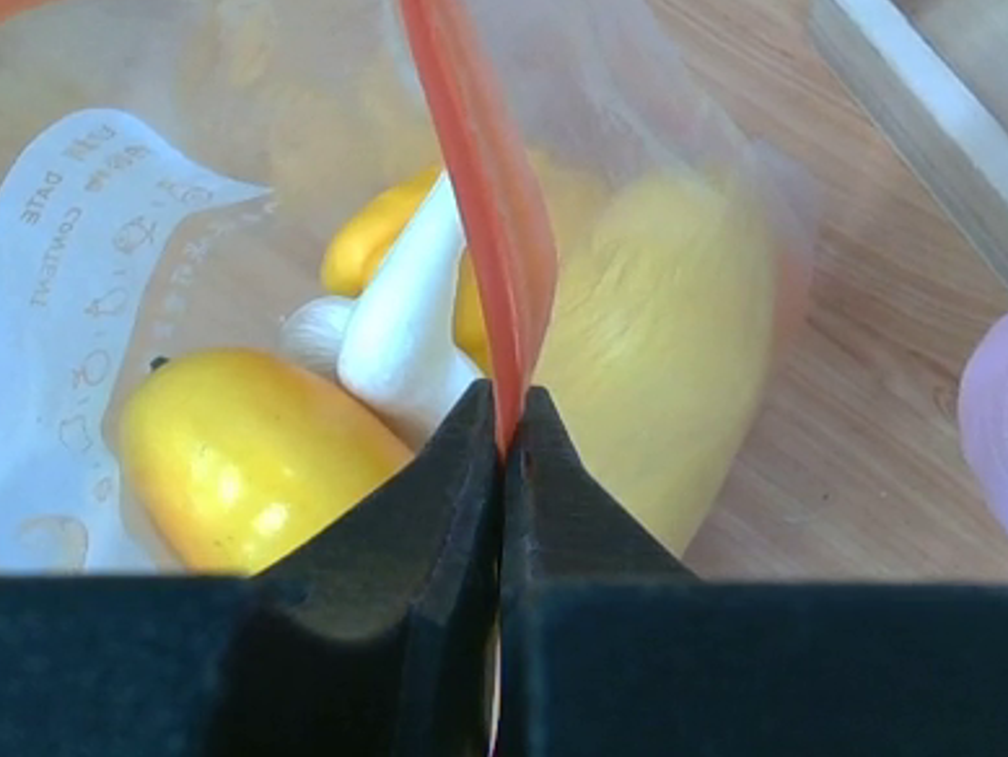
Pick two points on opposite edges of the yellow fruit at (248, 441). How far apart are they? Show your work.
True span ≈ 5.0 cm
Opposite edges: (150, 515), (328, 382)
Span in pixels = √((328 − 150)² + (515 − 382)²) = 222 px
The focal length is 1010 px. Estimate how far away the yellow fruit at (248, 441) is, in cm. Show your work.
Depth = focal length × true span ÷ span in pixels = 1010 × 5.0 ÷ 222 = 22.7 cm
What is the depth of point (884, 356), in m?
0.368
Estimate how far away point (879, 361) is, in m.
0.368
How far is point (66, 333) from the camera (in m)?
0.223
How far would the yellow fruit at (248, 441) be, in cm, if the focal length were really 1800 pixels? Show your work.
Depth = focal length × true span ÷ span in pixels = 1800 × 5.0 ÷ 222 = 40.5 cm
